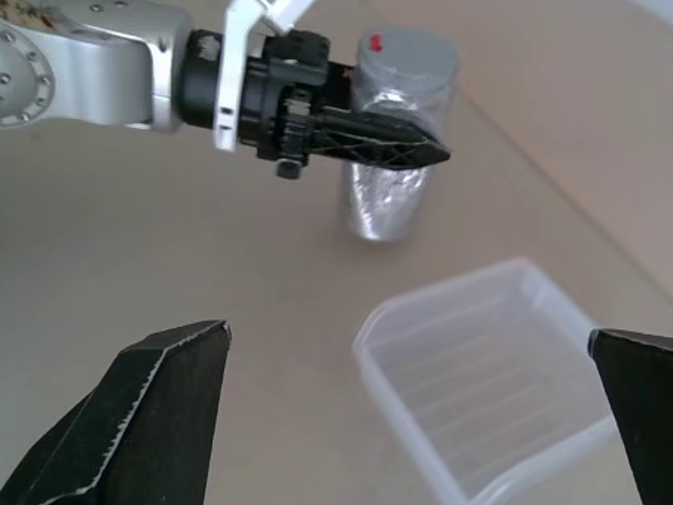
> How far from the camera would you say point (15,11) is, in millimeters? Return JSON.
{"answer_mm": 263}
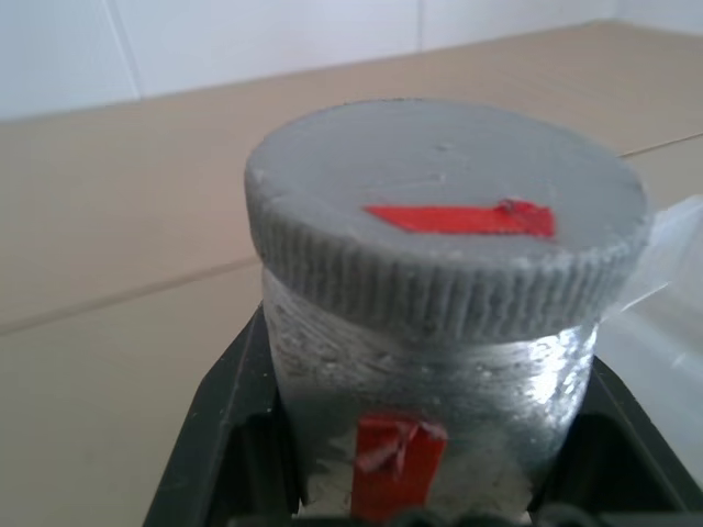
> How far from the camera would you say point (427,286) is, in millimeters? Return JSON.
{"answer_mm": 49}
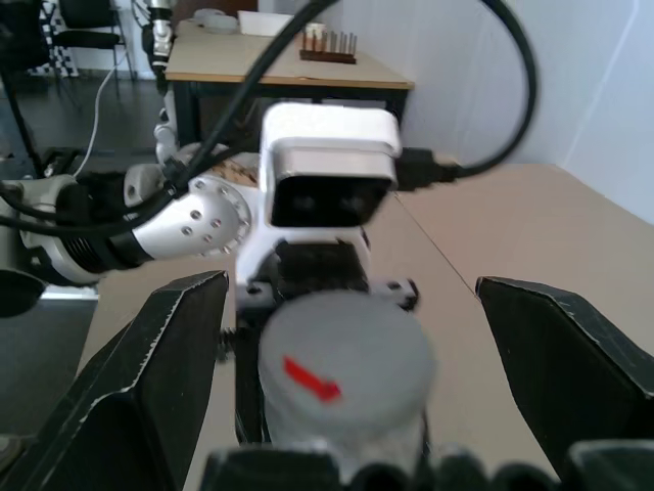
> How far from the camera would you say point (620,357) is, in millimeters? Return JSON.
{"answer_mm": 62}
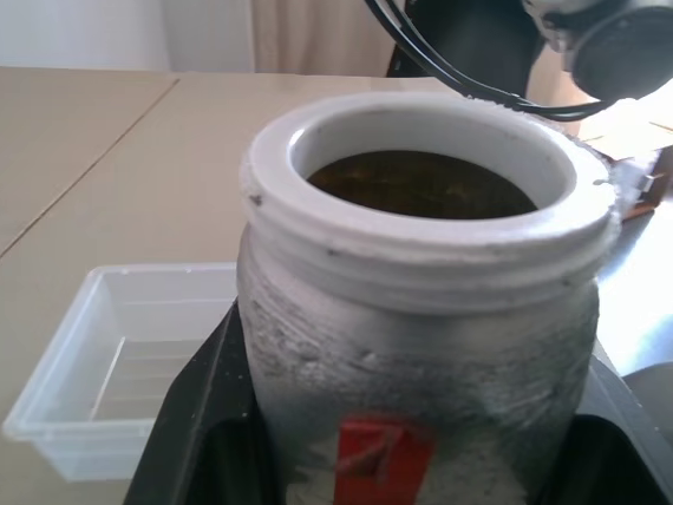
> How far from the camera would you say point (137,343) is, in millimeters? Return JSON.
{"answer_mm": 256}
